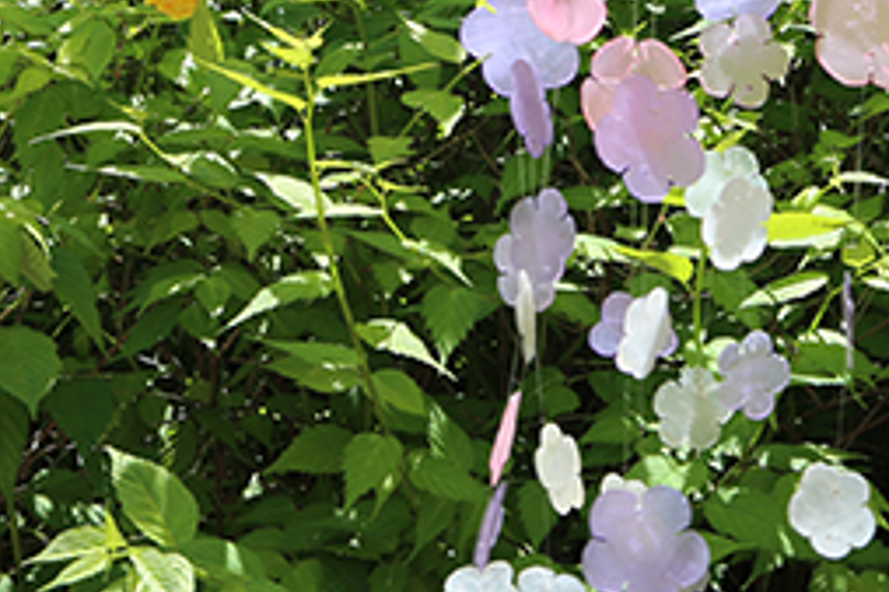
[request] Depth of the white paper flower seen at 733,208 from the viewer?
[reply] About 95.7cm.
